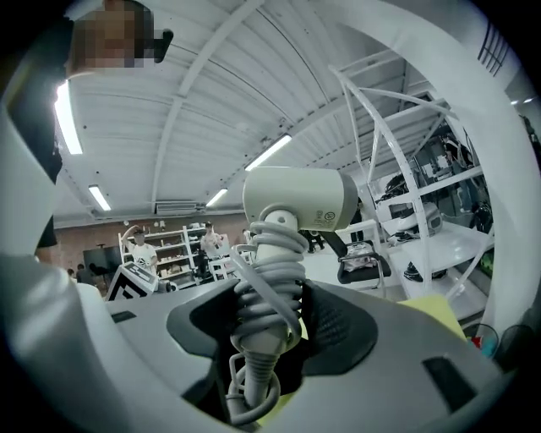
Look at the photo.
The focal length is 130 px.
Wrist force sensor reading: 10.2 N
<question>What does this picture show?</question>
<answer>It shows a fisheye view of a large room with white racks and ceiling lights, with a pale device wrapped in a coiled cable in the foreground.</answer>
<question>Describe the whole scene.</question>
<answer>A wide fisheye view shows a large indoor room with a pale ribbed ceiling and long bright lights. In the middle is a pale rounded device with a coiled cable wrapped around the part below it, between dark gripper parts. White racks holding various items stand on the right, and there are more shelves and a few people around the room.</answer>
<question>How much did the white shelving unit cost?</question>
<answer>The photo can't show that.</answer>
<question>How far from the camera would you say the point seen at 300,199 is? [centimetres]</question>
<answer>13</answer>
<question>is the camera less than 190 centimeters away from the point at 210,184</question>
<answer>No.</answer>
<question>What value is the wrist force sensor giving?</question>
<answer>10.2 N</answer>
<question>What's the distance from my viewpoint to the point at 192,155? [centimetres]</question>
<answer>216</answer>
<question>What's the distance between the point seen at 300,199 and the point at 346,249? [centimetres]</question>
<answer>149</answer>
